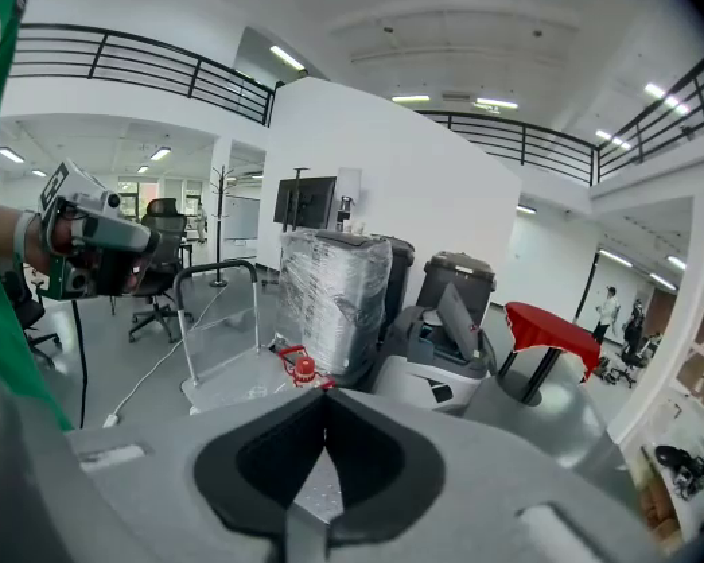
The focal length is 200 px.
[request] From where this photo was taken, how far away is the spot at (352, 190)? Round it. Say it as you would aloud.
[reply] two hundred twenty-four centimetres
[request] I want to know how far the spot at (271, 306) is from the camera. Round it. Say it as you would aloud.
[reply] two hundred forty-five centimetres
[request] Depth comparison between the spot at (400, 186) and the spot at (498, 200): which is farther?
[reply] the spot at (400, 186)
[request] Estimate the distance between the camera and the spot at (311, 101). Round it. Say it as you would aloud.
[reply] two hundred sixty-seven centimetres
[request] Camera distance of the spot at (347, 306)? Round it. Say it as you would aloud.
[reply] one hundred fourteen centimetres
[request] The spot at (442, 115): more than 210 centimetres from the lens or not?
[reply] yes
[request] How far would I have to move to get from the spot at (400, 186) to the spot at (498, 200) in a straight line? Round it. Say it as you would aloud.
[reply] one hundred thirteen centimetres
